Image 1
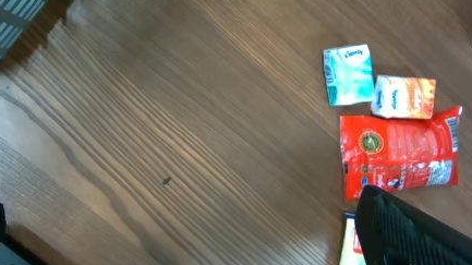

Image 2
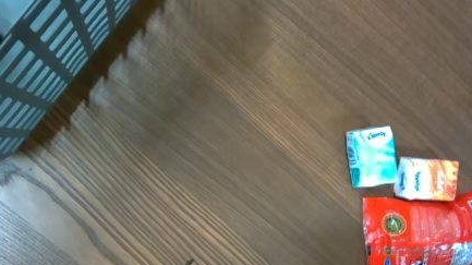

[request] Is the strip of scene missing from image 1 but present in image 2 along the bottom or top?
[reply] Top
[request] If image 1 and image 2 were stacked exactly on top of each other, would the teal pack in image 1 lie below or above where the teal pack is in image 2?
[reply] Above
